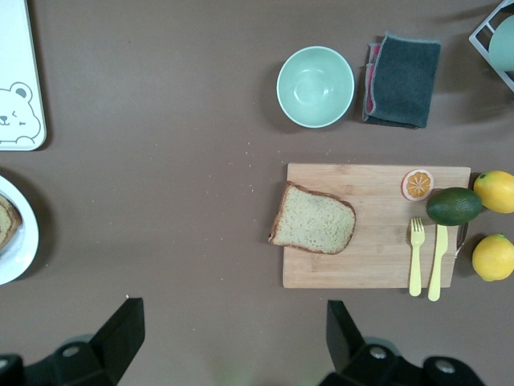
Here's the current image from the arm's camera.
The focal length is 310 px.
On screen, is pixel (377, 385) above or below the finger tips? below
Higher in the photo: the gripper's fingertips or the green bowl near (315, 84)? the green bowl near (315, 84)
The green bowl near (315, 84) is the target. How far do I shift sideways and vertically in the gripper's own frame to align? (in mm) 107 mm to the right, 199 mm up
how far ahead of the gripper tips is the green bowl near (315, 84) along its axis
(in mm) roughly 371 mm
